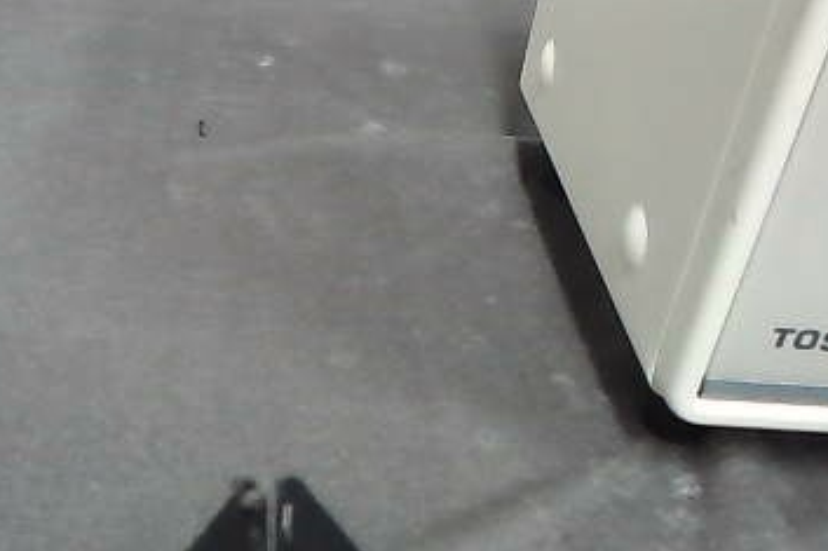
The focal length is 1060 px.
The three-part move needed to put the fingertips on the oven at pixel (749, 45) is 4.1 inches right, 1.2 inches up and 5.3 inches forward.
